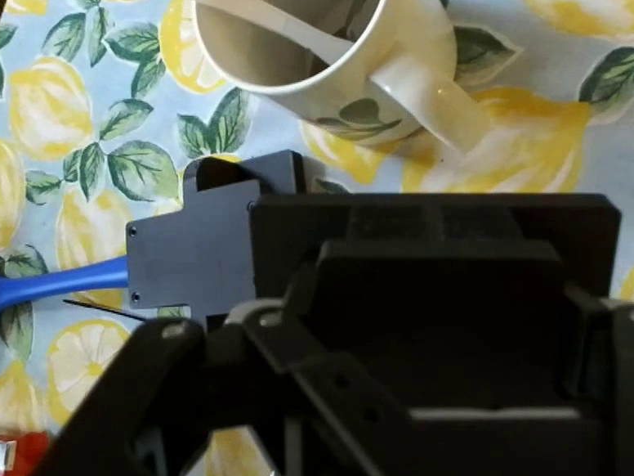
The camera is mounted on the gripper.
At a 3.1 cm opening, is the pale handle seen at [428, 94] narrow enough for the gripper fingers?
Yes.
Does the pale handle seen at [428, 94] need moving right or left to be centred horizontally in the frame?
Left.
